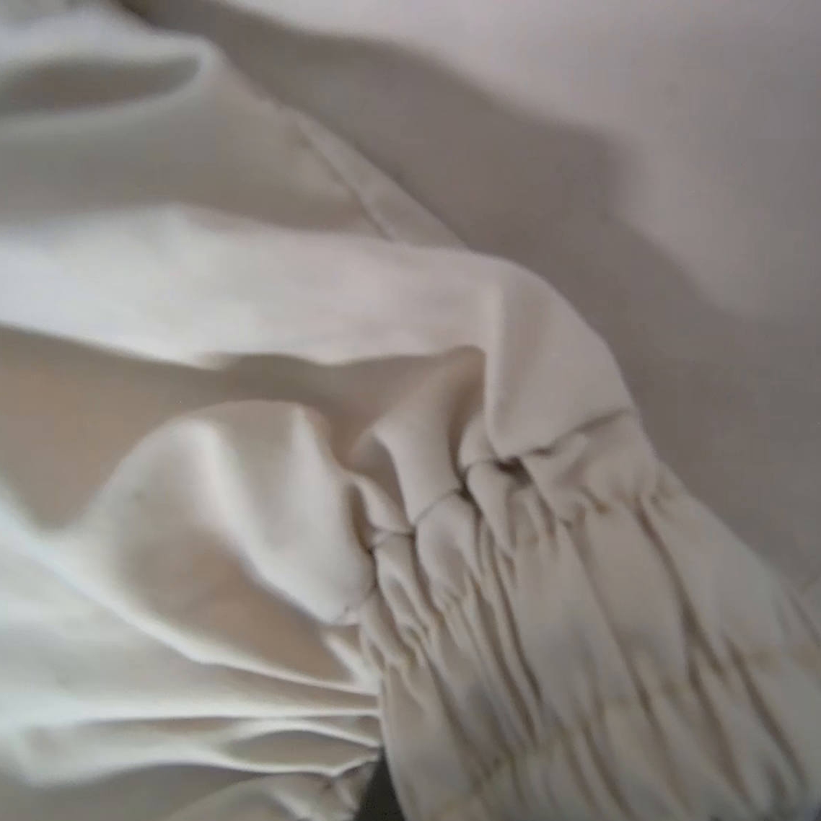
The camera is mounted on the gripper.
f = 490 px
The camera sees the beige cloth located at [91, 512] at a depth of 0.080 m.
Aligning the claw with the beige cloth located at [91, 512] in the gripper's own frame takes 0.062 m to the left and 0.041 m up.
